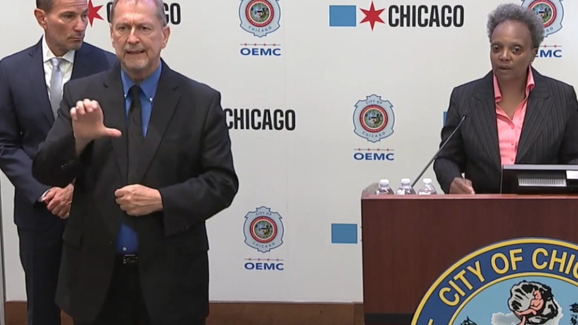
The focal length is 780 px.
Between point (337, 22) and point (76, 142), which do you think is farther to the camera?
point (337, 22)

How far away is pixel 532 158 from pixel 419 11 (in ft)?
4.01

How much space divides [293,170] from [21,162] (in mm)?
1295

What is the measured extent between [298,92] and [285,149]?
269mm

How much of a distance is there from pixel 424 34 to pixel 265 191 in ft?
3.38

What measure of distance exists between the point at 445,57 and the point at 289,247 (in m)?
1.14

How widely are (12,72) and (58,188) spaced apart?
0.47m

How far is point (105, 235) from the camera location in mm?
2138

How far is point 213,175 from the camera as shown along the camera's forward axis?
2.19 meters

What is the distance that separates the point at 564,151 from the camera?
2.52 m

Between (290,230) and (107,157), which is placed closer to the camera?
(107,157)

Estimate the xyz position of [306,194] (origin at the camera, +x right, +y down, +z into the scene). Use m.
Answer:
(0.08, 0.15, 3.64)

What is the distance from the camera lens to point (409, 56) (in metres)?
3.47

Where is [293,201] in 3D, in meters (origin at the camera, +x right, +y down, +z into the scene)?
(0.02, 0.18, 3.65)

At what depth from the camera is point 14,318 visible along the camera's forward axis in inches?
152

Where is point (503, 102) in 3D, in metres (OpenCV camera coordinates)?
(0.71, -0.20, 2.54)

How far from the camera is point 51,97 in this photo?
110 inches

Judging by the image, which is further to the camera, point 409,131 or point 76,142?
point 409,131

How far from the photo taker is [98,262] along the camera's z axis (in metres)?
2.14

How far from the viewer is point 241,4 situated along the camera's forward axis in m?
3.55

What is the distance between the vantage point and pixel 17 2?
366cm
